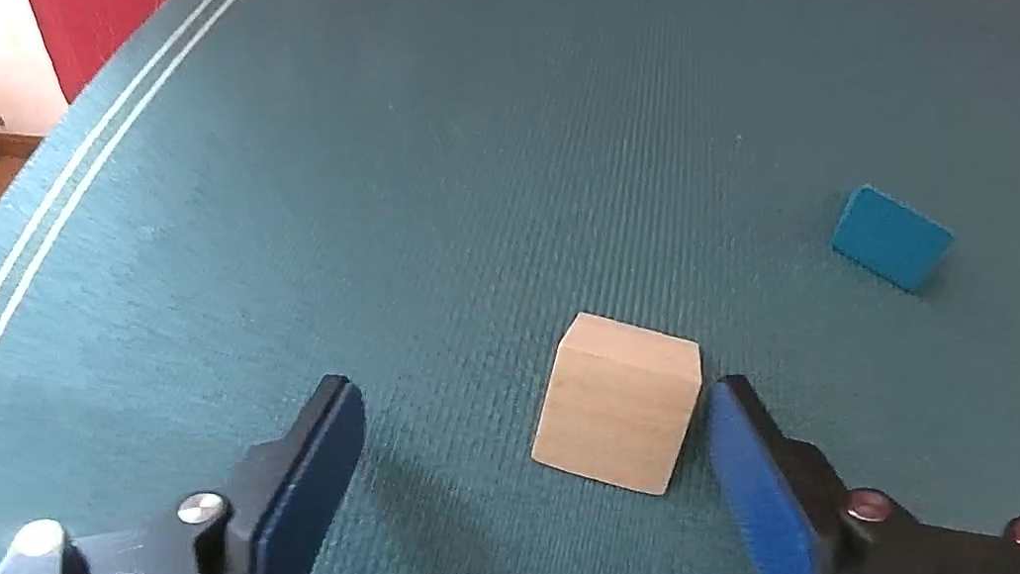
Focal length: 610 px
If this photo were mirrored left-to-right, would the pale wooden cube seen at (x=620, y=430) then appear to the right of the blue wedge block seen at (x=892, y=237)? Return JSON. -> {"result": "yes"}
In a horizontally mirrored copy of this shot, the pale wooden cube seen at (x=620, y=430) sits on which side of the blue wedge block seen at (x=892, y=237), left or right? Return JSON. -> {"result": "right"}
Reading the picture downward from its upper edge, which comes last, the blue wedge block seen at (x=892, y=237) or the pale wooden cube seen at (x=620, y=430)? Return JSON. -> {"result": "the pale wooden cube"}
